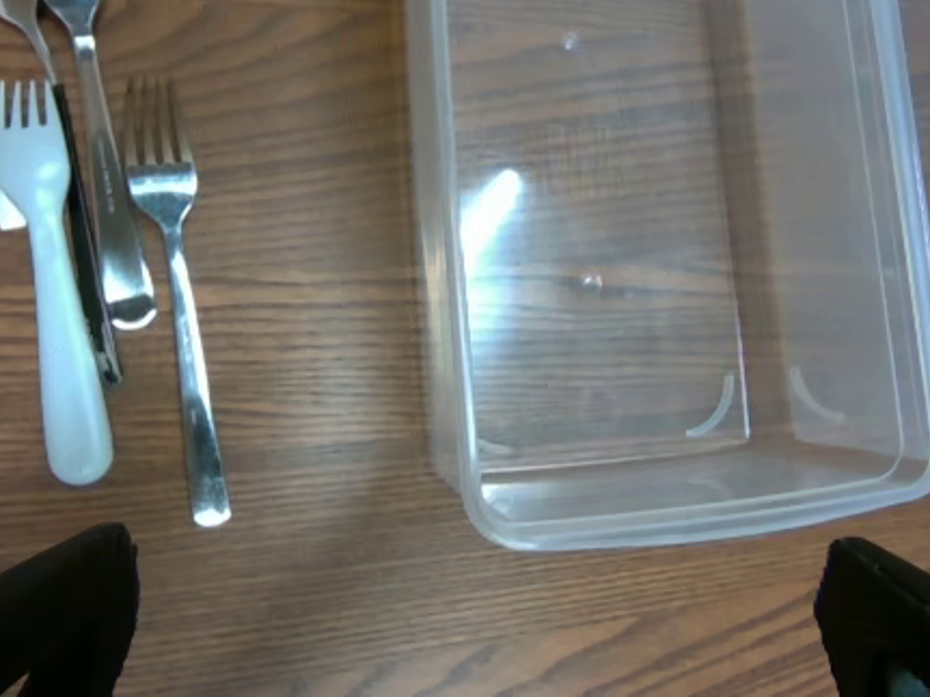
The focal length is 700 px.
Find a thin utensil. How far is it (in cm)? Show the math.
Pixel: (31, 145)
Edges: (16, 84), (89, 481)
Apparent size = √((89 − 16)² + (481 − 84)²) = 404 px
Physical size ≈ 15.6 cm
Distance from the camera = focal length × physical size / apparent size = 700 × 15.6 / 404 = 27.0 cm
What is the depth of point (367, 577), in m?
0.29
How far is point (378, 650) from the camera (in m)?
0.28
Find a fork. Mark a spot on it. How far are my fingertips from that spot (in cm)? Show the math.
Where the fingertips would meet: pixel (473, 559), depth ≈ 9.5 cm
Fork: pixel (160, 167), depth ≈ 27.8 cm
Forward = object depth − fingertip depth = 27.8 − 9.5 = 18.3 cm
Right of the fingertips ≈ -12.7 cm
Down from the fingertips ≈ -9.1 cm
Straight-line distance = √(forward² + right² + down²) = √(18.3² + (-12.7)² + (-9.1)²) = 24.1 cm
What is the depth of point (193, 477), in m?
0.27
